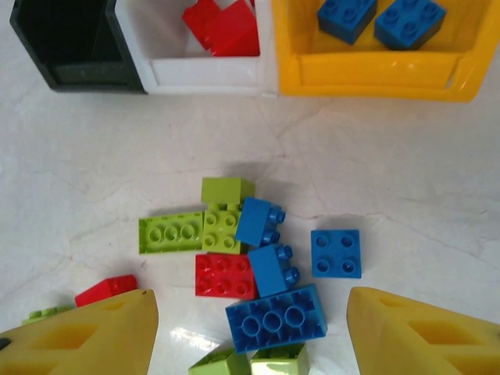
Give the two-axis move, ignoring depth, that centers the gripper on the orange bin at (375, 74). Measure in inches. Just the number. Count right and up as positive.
[+3.1, +2.1]

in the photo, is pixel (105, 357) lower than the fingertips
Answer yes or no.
Yes

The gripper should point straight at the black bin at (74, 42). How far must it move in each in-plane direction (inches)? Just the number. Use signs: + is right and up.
[-7.1, +2.7]

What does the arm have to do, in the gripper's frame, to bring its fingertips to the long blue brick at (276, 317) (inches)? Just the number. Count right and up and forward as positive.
[+0.8, -4.0, +3.2]

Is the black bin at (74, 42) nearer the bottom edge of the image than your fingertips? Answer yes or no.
No

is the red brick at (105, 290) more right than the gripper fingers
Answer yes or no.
No

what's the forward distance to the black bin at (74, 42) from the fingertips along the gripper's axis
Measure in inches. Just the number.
11.0

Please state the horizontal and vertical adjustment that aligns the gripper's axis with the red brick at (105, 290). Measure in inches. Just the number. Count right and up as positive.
[-4.6, -4.4]

